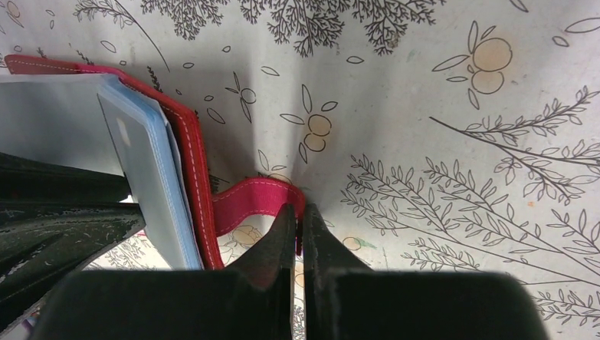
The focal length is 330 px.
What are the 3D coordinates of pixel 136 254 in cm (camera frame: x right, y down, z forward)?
(-11.7, 6.0, 23.6)

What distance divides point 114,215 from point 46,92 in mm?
62

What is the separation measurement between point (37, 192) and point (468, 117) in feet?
0.576

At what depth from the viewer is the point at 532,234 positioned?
4.63 inches

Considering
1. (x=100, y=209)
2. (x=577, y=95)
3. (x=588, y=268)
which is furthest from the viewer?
(x=100, y=209)

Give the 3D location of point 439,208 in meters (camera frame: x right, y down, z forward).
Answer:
(0.053, 0.015, 0.127)

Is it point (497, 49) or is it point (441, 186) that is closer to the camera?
point (497, 49)

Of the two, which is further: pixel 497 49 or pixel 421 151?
pixel 421 151

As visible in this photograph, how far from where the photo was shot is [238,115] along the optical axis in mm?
141

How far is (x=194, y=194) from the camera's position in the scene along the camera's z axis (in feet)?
0.399

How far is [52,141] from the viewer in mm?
161

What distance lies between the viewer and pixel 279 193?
0.150m

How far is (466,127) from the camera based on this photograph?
0.108 meters

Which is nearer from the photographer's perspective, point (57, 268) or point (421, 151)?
point (421, 151)

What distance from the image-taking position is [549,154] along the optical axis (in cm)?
10.3

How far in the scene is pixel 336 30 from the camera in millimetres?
109

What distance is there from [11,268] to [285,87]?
0.435ft

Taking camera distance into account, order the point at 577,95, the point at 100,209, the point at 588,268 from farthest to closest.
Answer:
the point at 100,209 > the point at 588,268 > the point at 577,95

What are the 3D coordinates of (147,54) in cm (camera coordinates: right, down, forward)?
(-6.6, -5.0, 14.3)

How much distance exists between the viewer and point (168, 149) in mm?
110

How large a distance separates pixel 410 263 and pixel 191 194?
3.82 inches

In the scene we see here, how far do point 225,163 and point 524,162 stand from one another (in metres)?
0.120

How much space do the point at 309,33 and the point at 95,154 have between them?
12.3cm
